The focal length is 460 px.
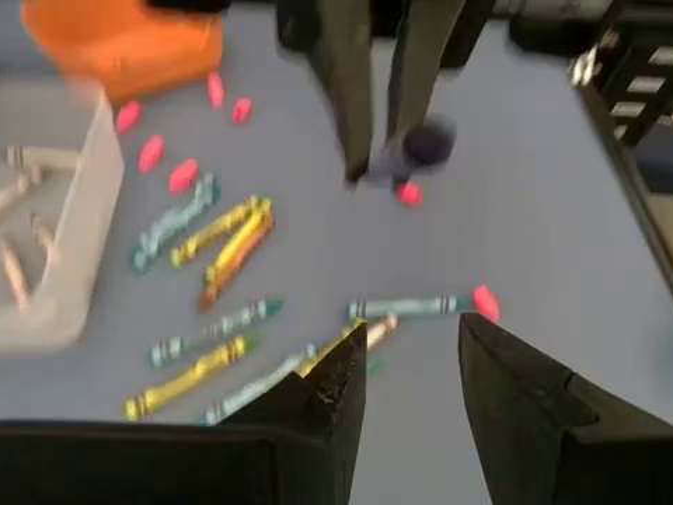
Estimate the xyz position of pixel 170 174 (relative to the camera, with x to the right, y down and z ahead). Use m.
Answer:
(-0.136, -0.064, 0.382)

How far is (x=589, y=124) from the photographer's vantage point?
449mm

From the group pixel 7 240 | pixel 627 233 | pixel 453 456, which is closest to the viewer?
pixel 453 456

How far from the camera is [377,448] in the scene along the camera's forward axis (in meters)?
0.273

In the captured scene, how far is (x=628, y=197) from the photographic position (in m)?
0.397

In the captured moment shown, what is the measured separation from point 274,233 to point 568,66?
39.6cm

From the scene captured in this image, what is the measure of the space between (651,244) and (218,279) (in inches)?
13.95

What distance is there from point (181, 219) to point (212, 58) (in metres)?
0.183

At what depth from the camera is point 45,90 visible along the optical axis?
33.7cm

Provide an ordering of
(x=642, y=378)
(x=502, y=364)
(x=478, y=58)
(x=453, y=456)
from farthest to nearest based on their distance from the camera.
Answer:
1. (x=478, y=58)
2. (x=642, y=378)
3. (x=453, y=456)
4. (x=502, y=364)

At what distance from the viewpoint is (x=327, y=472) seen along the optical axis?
50 mm

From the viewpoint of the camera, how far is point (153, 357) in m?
0.295

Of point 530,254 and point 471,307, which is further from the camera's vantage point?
point 530,254

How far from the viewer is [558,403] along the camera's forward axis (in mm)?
62

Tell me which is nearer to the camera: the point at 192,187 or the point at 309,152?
the point at 192,187

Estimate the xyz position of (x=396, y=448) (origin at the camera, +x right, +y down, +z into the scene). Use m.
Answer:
(0.037, 0.119, 0.273)

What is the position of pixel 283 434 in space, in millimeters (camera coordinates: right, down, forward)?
(-4, 14, 34)

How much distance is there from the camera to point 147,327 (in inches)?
12.14

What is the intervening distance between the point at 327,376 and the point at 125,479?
0.039m

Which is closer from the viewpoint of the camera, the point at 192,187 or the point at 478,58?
the point at 192,187

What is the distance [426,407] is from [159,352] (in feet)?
0.576

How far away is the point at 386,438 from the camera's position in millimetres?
276

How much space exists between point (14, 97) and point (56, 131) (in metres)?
0.034
